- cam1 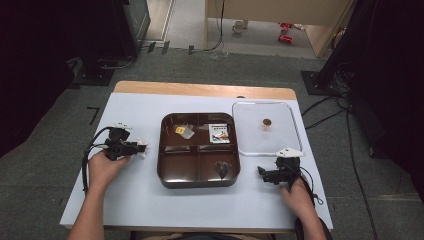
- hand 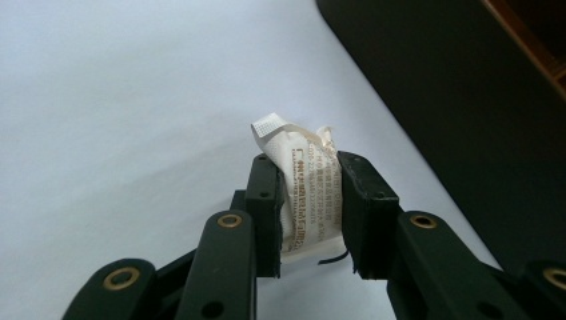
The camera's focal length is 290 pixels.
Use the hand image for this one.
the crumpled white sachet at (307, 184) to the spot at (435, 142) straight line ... 3 inches.
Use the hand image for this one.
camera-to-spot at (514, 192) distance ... 4 inches.
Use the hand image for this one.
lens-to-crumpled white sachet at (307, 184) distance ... 4 inches.
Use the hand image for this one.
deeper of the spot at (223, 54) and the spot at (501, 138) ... The spot at (223, 54).
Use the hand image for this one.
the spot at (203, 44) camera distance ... 5 inches.
